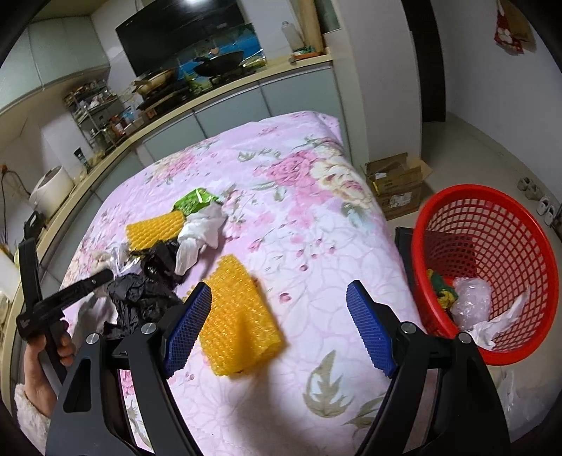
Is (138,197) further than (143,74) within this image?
No

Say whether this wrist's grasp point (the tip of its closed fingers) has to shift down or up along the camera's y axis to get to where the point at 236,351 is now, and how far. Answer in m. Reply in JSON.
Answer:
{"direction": "down", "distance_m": 0.039}

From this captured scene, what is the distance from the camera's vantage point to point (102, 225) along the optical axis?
39.7cm

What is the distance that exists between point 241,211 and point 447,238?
270 mm

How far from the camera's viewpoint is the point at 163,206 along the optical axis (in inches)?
13.03

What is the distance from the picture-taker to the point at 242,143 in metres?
0.392

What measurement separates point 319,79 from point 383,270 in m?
1.064

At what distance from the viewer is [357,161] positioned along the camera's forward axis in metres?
1.128

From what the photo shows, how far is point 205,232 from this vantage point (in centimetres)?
20.2

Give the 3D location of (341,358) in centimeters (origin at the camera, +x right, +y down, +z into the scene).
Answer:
(3.8, 7.8, 11.1)

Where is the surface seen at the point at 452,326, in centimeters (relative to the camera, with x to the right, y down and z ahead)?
(12.8, 7.1, 10.9)

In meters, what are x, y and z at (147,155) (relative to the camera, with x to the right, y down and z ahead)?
(-0.771, -0.439, 1.043)

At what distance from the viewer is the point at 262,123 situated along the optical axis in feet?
1.472

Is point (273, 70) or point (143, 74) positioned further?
point (143, 74)

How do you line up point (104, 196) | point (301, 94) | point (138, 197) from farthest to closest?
1. point (301, 94)
2. point (104, 196)
3. point (138, 197)

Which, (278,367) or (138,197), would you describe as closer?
(278,367)

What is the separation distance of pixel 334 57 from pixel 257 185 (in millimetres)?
937

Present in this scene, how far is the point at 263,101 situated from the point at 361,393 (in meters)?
1.124

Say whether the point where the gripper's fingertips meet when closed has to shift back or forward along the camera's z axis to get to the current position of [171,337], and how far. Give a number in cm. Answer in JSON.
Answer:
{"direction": "back", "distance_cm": 6.2}

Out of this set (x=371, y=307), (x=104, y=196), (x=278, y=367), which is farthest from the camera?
(x=104, y=196)

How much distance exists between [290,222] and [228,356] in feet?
0.429

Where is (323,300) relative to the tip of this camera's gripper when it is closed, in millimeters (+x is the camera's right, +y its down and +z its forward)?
(30, 12, 14)

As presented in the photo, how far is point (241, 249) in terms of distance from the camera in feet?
0.667

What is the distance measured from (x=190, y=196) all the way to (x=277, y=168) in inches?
4.76

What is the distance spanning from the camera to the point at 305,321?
0.136 meters

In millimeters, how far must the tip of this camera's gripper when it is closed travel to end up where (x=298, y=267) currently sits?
43

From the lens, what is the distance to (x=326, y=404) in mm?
94
